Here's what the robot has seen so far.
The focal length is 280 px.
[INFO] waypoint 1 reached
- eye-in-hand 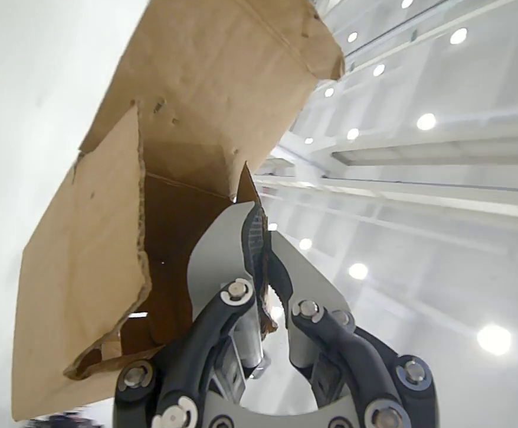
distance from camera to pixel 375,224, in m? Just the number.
7.3

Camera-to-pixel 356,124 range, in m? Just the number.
7.4

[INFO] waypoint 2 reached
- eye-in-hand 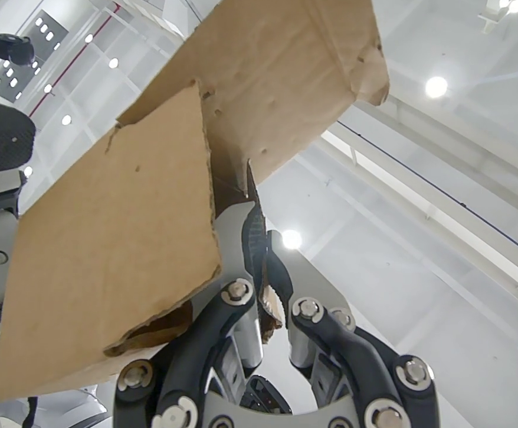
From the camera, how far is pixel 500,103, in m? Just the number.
3.9

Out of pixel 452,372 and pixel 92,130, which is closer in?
pixel 452,372

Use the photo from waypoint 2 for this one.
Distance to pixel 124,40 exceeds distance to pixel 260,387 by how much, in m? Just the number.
6.7

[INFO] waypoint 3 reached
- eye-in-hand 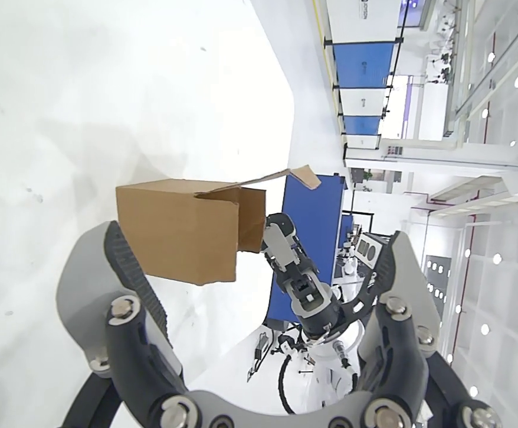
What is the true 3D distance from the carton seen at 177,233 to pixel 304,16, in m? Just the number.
3.6

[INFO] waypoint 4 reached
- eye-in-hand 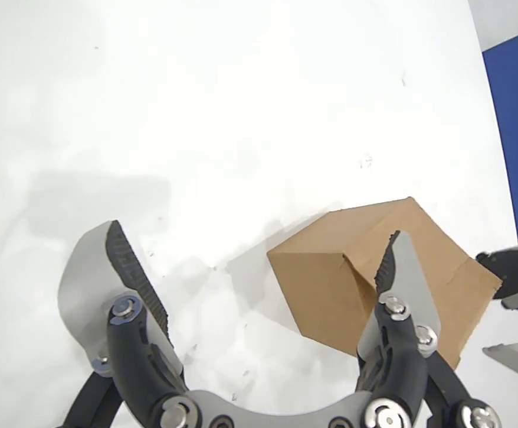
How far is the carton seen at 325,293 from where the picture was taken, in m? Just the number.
0.2

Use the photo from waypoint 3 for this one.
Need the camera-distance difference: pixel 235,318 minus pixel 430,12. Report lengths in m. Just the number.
-4.9

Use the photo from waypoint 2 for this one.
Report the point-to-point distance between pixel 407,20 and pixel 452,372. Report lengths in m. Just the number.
5.4

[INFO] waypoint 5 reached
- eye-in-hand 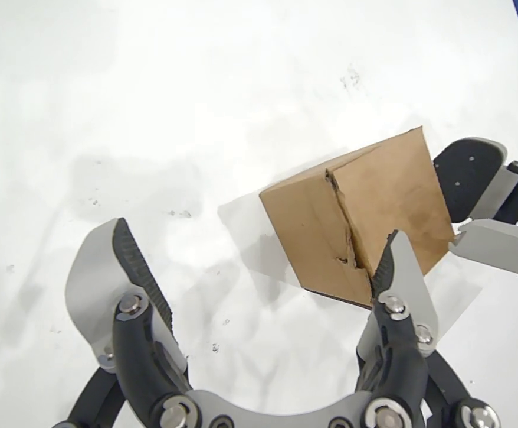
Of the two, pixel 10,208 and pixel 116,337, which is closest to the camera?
pixel 116,337

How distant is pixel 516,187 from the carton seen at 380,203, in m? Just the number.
0.1

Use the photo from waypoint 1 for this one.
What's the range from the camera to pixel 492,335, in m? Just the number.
4.3

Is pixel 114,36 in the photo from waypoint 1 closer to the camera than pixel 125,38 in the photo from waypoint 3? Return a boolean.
false

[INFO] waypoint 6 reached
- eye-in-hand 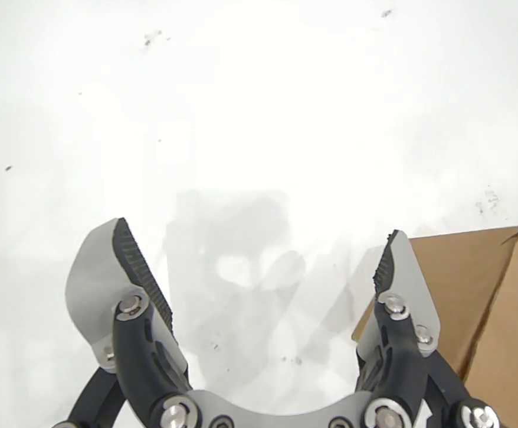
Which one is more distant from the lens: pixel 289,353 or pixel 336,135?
pixel 336,135

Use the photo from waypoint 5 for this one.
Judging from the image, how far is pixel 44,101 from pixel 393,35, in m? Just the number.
0.3

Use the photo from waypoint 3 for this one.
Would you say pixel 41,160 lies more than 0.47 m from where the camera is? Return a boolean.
false

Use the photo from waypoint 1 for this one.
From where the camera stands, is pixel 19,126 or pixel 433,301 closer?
pixel 19,126

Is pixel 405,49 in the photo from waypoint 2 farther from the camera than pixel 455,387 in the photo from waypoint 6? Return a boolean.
true

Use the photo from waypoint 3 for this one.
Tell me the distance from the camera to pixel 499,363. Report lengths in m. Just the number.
5.7

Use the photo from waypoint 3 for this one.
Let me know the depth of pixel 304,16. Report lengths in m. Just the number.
3.1

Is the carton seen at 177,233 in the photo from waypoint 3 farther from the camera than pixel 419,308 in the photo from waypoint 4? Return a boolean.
true

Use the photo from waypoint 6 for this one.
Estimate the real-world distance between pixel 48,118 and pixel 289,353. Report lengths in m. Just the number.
0.2

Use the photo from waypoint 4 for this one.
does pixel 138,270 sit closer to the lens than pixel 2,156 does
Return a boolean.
true

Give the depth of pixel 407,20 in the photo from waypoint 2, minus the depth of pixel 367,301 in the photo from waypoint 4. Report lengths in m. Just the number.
4.4

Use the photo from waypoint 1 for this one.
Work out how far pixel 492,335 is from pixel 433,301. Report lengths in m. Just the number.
1.3

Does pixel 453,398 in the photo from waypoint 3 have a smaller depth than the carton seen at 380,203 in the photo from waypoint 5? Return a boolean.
true

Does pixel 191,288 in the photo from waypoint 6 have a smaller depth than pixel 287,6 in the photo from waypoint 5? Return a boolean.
true

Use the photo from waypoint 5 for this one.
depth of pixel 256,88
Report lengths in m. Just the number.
0.2

